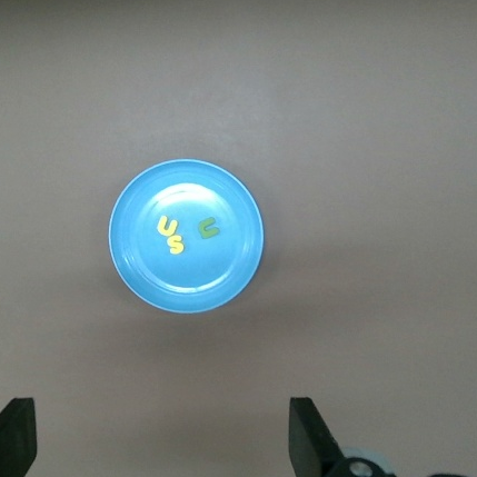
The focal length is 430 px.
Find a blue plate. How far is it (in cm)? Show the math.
Pixel: (186, 234)
Endpoints: (109, 235), (262, 235)
Span in pixels = 262 − 109 = 153 px
True span ≈ 19.6 cm
Depth = focal length × true span / span in pixels = 430 × 19.6 / 153 = 55.1 cm
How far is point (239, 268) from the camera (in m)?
0.558
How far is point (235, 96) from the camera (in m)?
0.545
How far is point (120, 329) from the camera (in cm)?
59.2
